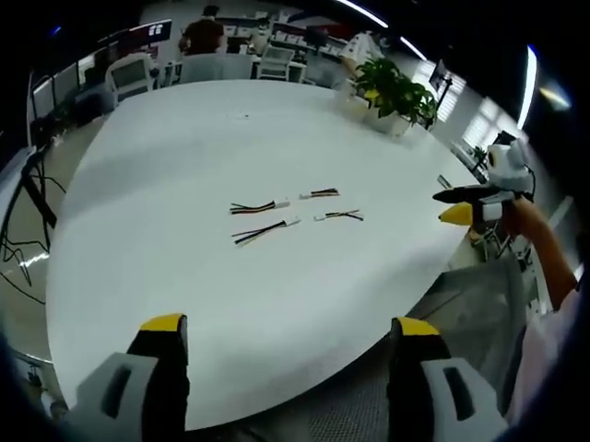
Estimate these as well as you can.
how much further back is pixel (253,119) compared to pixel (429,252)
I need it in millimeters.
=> 154
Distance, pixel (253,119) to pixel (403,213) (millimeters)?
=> 457
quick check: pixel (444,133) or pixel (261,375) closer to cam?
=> pixel (261,375)
